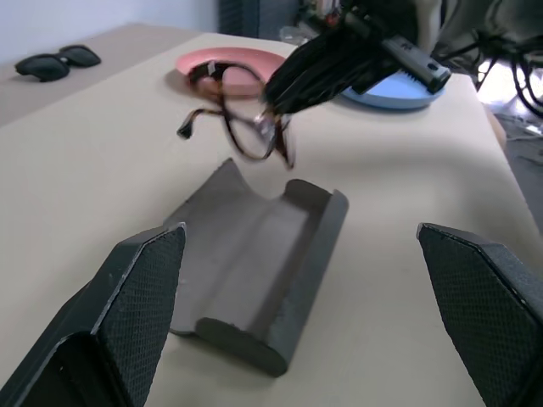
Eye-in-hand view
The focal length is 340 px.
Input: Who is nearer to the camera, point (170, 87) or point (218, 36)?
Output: Point (170, 87).
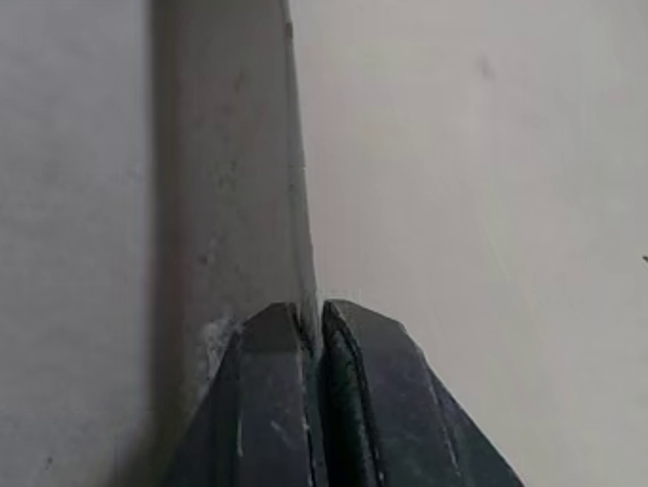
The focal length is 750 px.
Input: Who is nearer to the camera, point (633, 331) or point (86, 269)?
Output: Point (86, 269).
